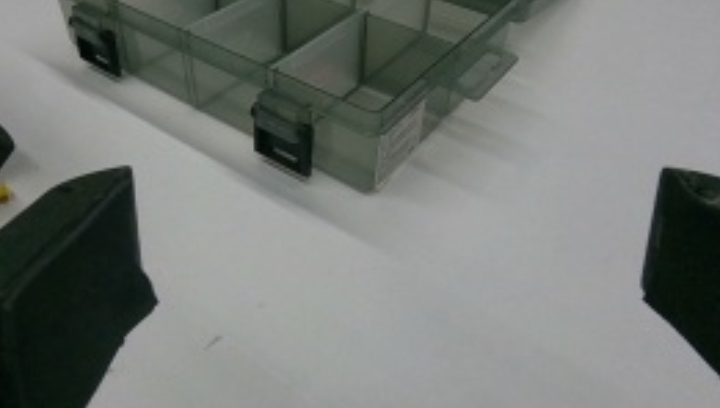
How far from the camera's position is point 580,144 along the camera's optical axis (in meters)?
0.270

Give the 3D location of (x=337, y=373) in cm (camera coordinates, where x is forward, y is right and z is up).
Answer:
(18.3, -0.7, -5.0)

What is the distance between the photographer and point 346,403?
17.6 cm

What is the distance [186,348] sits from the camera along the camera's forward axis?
0.186m

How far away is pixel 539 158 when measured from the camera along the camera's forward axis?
260 millimetres

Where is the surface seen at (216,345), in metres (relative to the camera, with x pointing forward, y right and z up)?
(0.187, -0.044, -0.043)

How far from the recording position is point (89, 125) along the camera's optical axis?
0.260m

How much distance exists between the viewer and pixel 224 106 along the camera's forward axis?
0.846 feet

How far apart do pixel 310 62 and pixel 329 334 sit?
0.114m

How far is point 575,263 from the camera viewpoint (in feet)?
0.718

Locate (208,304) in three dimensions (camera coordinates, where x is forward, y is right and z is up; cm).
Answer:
(19.7, -5.0, -3.3)

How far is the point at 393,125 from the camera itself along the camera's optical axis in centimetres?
21.8

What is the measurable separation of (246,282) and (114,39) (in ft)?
0.473

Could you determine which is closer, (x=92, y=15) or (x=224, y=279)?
(x=224, y=279)

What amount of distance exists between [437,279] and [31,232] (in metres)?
0.156

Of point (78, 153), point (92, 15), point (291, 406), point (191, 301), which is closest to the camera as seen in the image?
point (291, 406)

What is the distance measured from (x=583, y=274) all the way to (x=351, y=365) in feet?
0.294

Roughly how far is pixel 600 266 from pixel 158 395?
0.153 m

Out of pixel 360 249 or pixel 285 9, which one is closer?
pixel 360 249

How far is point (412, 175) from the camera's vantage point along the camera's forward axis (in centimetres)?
24.9

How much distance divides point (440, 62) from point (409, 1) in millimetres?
76

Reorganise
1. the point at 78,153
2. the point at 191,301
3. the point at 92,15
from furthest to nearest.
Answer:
the point at 92,15 > the point at 78,153 > the point at 191,301

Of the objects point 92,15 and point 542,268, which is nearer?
point 542,268
